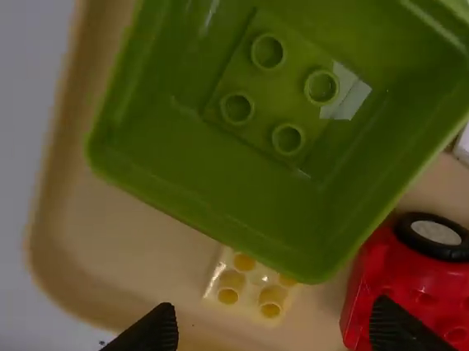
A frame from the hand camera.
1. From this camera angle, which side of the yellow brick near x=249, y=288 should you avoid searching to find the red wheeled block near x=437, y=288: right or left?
left
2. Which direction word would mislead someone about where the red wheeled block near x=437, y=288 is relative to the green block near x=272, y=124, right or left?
left
